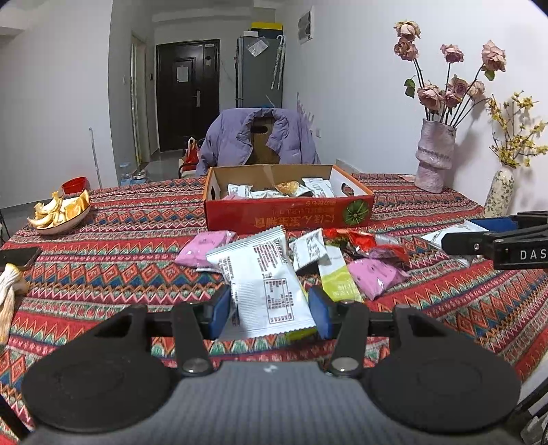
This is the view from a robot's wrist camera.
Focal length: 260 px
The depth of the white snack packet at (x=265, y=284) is 0.153 metres.
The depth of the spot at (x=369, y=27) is 1.026 metres.
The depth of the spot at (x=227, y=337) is 0.139 metres.
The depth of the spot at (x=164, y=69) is 3.732 metres.
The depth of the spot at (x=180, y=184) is 0.702 metres.
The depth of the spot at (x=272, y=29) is 2.494 metres.
